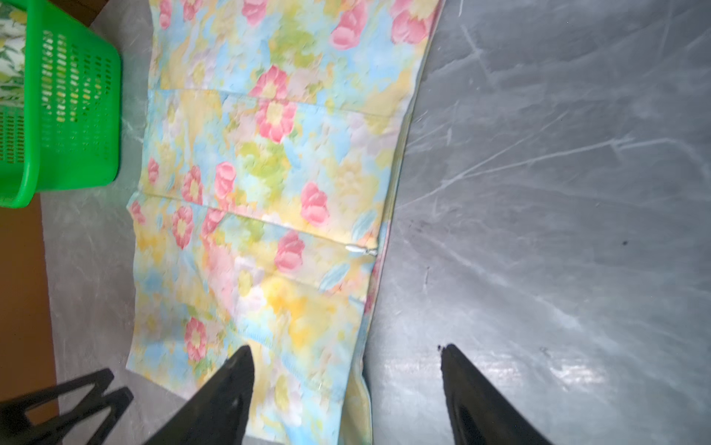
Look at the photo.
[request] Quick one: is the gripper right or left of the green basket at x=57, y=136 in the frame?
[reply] right
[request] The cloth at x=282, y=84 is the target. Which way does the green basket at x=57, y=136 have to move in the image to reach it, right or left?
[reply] right
